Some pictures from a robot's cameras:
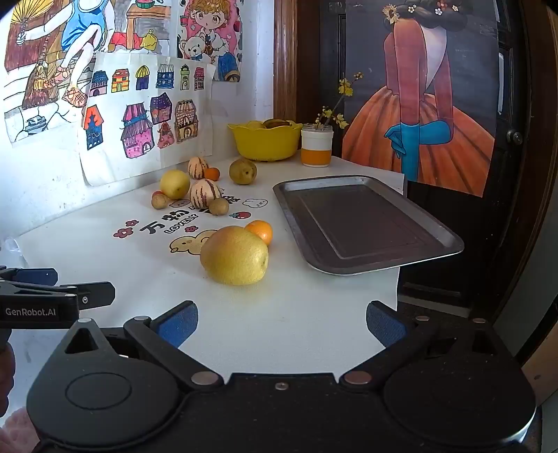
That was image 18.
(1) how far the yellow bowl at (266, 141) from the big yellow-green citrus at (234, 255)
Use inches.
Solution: The 3D distance between the yellow bowl at (266, 141) and the big yellow-green citrus at (234, 255) comes to 19 inches.
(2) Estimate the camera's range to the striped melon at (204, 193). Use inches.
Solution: Along the camera's viewing axis, the striped melon at (204, 193) is 15 inches out.
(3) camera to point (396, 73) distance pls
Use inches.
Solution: By my estimate, point (396, 73) is 28 inches from the camera.
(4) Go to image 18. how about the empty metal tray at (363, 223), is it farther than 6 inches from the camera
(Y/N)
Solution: Y
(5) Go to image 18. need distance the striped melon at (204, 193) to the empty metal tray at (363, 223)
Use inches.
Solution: The 3D distance between the striped melon at (204, 193) and the empty metal tray at (363, 223) comes to 9 inches.
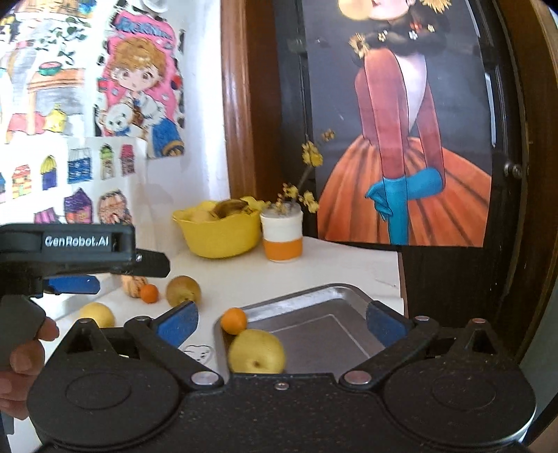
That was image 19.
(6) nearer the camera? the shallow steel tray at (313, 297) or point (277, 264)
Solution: Of the shallow steel tray at (313, 297) and point (277, 264), the camera is closer to the shallow steel tray at (313, 297).
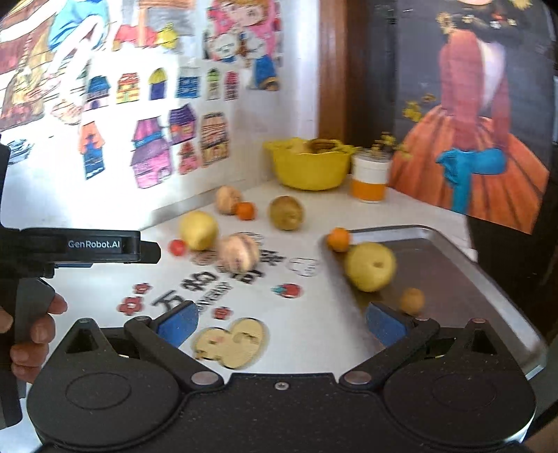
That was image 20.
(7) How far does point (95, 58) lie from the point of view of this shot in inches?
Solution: Measured from the camera, point (95, 58) is 9 inches away.
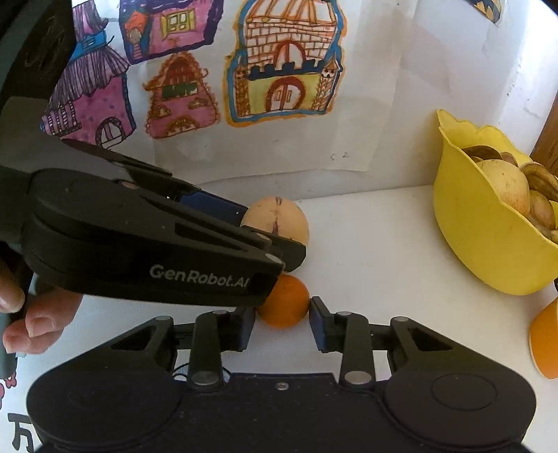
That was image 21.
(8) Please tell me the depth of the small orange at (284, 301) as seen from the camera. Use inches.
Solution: The estimated depth of the small orange at (284, 301) from the camera is 6 inches.
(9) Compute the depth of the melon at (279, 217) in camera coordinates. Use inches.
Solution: The z-distance from the camera to the melon at (279, 217) is 6 inches.
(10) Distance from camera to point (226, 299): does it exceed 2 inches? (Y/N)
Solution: Y
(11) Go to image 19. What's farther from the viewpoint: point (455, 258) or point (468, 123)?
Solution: Comparing point (455, 258) with point (468, 123), the object at greater depth is point (455, 258).
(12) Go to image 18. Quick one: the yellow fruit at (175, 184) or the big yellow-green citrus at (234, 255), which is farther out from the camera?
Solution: Checking the big yellow-green citrus at (234, 255) against the yellow fruit at (175, 184), the farther from the camera turns out to be the yellow fruit.
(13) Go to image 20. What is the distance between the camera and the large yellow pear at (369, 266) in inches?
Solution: The large yellow pear at (369, 266) is at a depth of 10 inches.
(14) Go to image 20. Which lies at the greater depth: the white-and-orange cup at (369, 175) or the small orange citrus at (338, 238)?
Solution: As for the white-and-orange cup at (369, 175) and the small orange citrus at (338, 238), the farther away is the white-and-orange cup.
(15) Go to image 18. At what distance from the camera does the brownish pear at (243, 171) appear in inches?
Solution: The distance between the camera and the brownish pear at (243, 171) comes out to 19 inches.
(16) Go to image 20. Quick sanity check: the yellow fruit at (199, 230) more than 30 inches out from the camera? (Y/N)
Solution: N
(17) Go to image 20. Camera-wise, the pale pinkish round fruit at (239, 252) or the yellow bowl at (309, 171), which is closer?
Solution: In the depth comparison of the pale pinkish round fruit at (239, 252) and the yellow bowl at (309, 171), the closer one is the pale pinkish round fruit.
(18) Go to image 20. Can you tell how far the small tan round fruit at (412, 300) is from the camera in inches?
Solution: The distance from the camera to the small tan round fruit at (412, 300) is 9 inches.
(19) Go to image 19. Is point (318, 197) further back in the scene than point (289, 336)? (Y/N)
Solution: Y
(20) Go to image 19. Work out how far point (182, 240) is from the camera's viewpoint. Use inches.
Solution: By my estimate, point (182, 240) is 24 inches from the camera.
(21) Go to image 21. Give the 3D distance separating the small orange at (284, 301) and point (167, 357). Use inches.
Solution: The straight-line distance between the small orange at (284, 301) and point (167, 357) is 3 inches.
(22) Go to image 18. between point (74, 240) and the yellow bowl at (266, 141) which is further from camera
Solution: Measured from the camera, the farther of point (74, 240) and the yellow bowl at (266, 141) is the yellow bowl at (266, 141).
